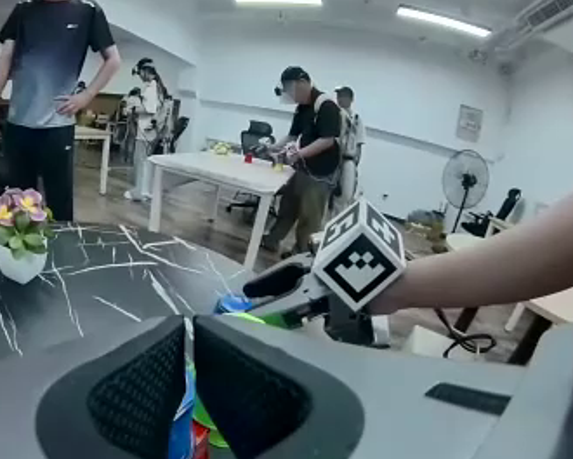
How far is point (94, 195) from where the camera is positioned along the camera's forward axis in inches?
91.86

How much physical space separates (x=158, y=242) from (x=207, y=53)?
16.413 feet

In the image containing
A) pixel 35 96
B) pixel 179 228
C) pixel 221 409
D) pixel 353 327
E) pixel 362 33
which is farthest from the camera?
pixel 362 33

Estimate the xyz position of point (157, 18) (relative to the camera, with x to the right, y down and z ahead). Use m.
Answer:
(-1.721, -3.242, 2.874)

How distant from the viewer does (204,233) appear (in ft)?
7.967

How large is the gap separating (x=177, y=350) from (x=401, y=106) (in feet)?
16.232

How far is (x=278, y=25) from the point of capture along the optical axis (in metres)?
3.925

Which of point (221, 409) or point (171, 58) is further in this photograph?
point (171, 58)

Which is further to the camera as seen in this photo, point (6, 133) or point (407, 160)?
point (407, 160)

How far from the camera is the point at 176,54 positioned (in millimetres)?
3611

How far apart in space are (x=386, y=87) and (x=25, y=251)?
4.951 m

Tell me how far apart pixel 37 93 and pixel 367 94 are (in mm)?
4539

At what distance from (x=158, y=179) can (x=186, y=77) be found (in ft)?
13.099

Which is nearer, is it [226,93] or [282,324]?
[282,324]

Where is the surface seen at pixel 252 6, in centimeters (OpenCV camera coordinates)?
(-29.0, -391.8, 373.6)

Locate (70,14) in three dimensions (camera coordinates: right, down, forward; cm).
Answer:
(-84.7, -93.3, 62.6)

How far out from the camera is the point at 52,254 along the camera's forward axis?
0.370m

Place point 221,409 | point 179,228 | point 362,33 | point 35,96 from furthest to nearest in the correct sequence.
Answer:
point 362,33
point 179,228
point 35,96
point 221,409

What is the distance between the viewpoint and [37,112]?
0.716m

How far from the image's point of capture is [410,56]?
3.932 m

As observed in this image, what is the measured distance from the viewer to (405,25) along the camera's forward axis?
12.301 ft

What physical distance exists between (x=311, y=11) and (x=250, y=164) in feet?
12.144

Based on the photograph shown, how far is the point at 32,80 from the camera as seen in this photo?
644 millimetres
